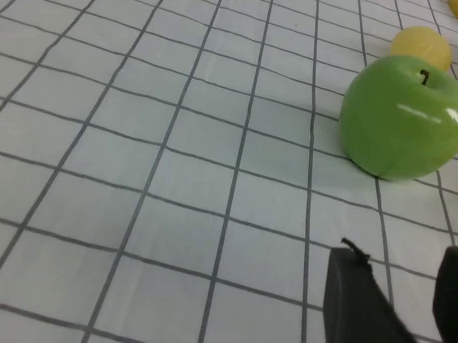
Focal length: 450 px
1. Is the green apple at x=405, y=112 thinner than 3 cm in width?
no
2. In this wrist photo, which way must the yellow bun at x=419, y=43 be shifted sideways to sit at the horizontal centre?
left
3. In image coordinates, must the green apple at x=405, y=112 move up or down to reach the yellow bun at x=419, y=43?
up
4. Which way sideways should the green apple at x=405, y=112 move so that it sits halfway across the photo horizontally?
left
